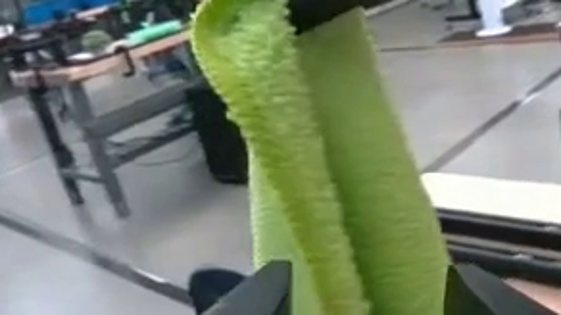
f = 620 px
lens-to-surface at (204, 125) distance:
3.49 m
the surface at (512, 91) range from camera:
3.56 m
the surface at (444, 145) depth:
3.09 m
